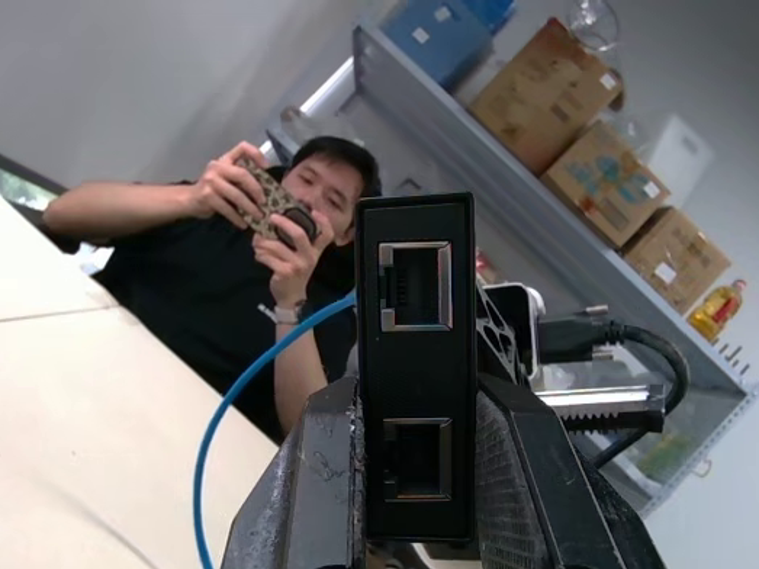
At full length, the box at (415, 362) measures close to 57 millimetres.
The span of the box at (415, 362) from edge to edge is 19 millimetres.
